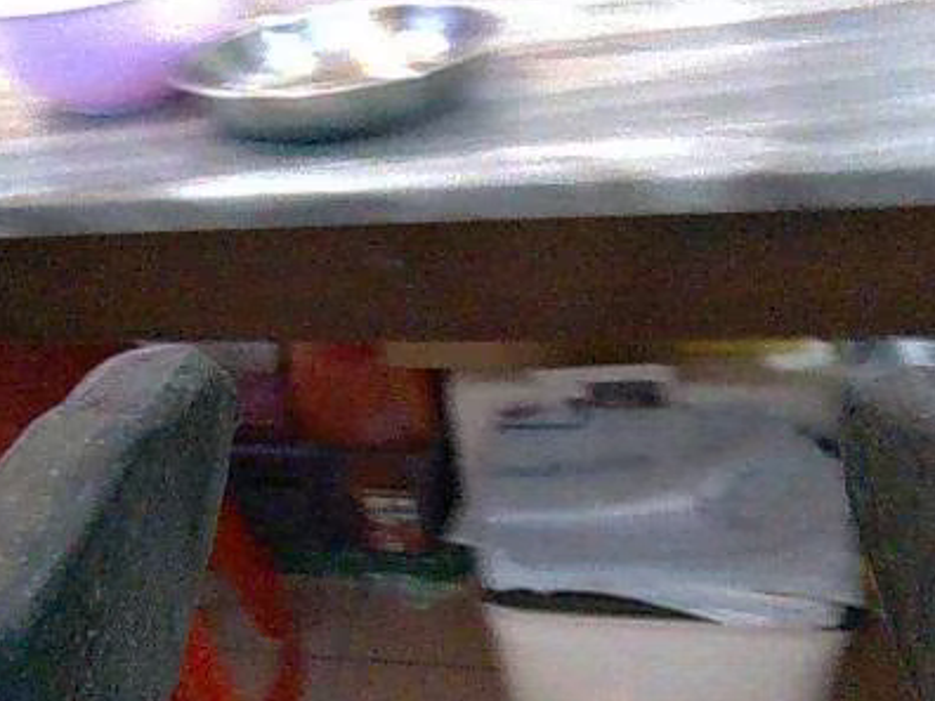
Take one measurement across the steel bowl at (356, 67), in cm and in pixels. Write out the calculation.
Actual size ≈ 13.3 cm
Endpoints: (192, 93), (486, 48)
Size in pixels = sqrt((486 - 192)^2 + (93 - 48)^2) = 297 px
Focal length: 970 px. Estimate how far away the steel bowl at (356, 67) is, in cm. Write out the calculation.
Depth = focal length * actual size / size in pixels = 970 * 13.3 / 297 = 43.4 cm
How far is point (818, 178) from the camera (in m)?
0.344
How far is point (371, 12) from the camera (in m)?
0.505
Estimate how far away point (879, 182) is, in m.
0.341
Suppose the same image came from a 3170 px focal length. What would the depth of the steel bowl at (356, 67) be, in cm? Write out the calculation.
Depth = focal length * actual size / size in pixels = 3170 * 13.3 / 297 = 142.0 cm
